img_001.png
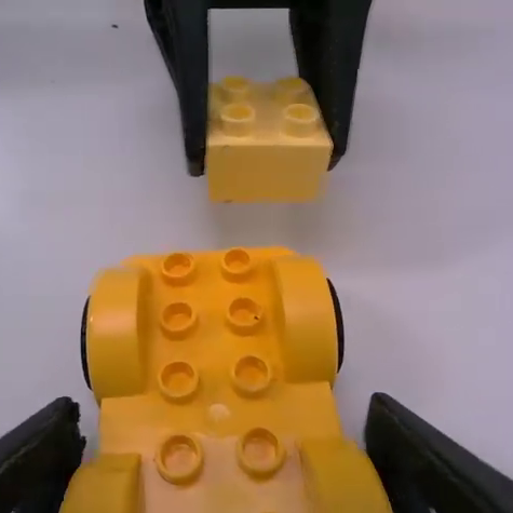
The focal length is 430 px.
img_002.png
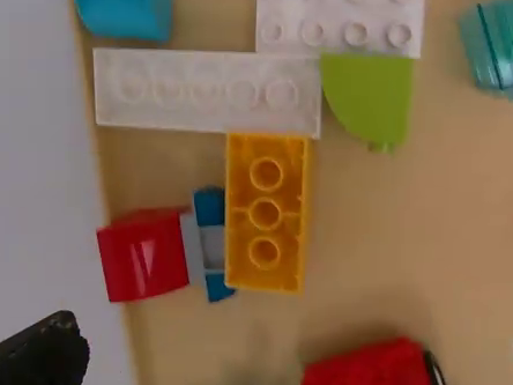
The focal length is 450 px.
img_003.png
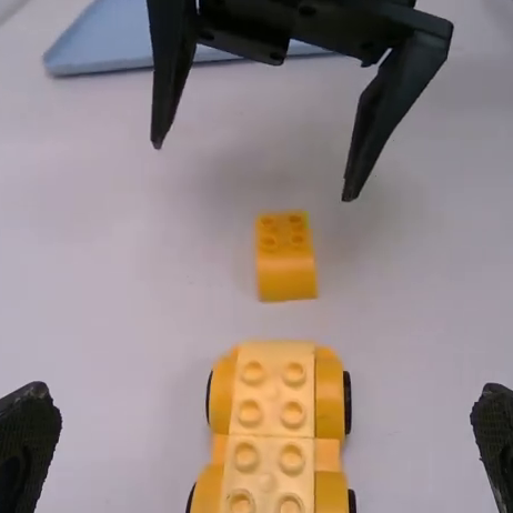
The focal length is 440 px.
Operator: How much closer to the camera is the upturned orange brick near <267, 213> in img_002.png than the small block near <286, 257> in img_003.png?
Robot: 5.0 cm
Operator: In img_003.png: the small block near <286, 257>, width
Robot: 3.1 cm
